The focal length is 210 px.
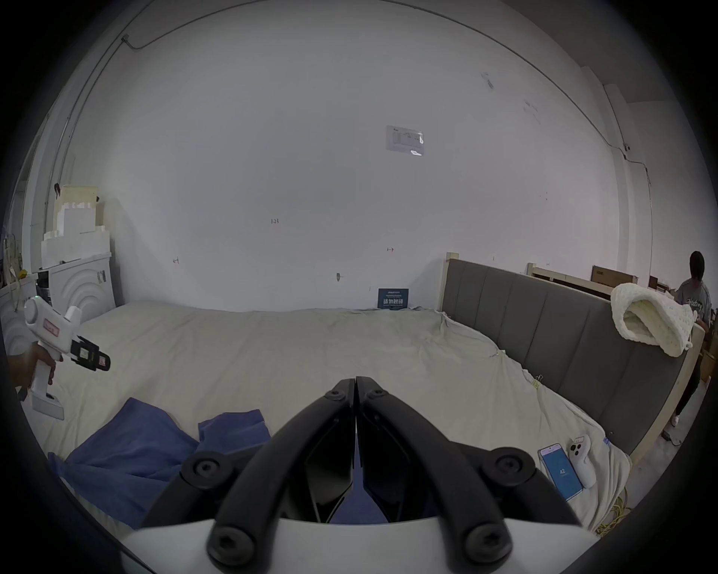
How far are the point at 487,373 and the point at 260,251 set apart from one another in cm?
111.6

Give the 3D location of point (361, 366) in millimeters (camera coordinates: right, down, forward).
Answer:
(5, 236, 611)

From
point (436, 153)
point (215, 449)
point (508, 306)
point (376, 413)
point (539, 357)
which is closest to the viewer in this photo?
point (376, 413)

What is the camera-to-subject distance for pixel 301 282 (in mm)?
1092

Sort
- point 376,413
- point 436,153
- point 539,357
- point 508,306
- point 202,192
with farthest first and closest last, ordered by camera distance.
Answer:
point 436,153 → point 202,192 → point 508,306 → point 539,357 → point 376,413

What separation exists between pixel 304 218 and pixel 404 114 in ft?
2.777

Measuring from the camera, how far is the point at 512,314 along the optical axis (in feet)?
1.990

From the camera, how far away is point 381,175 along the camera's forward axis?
3.362 feet

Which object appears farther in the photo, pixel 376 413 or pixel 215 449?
pixel 215 449

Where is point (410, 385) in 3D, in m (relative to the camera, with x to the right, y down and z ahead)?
(0.136, 0.263, 0.520)

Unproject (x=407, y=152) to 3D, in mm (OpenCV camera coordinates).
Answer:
(268, -750, 1011)

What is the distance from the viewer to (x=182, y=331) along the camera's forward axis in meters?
0.679

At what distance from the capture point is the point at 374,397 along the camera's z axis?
0.271 ft

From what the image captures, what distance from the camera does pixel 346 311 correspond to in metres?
1.078

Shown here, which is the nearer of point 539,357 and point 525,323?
point 539,357

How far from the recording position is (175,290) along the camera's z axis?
97.3 cm

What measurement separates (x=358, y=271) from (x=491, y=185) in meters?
1.049

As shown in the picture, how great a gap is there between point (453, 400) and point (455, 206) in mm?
1069

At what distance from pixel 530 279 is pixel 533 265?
42.35 inches

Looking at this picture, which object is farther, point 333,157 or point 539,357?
point 333,157

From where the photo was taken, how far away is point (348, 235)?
1.075m

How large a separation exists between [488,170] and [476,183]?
0.520 feet

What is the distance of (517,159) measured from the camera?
3.599 ft
